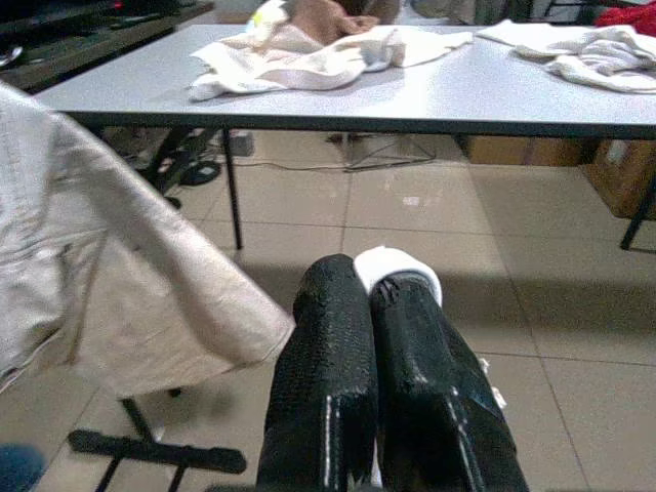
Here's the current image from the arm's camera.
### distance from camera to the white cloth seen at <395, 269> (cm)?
8.5

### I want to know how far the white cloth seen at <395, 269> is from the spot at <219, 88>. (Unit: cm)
55.5

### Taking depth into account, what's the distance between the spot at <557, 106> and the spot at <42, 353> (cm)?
65.8

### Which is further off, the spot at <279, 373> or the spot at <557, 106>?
spot at <557, 106>

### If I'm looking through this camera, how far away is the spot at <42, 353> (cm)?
40.8

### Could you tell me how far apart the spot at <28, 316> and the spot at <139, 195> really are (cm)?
14.5

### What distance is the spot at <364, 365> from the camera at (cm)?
6.2

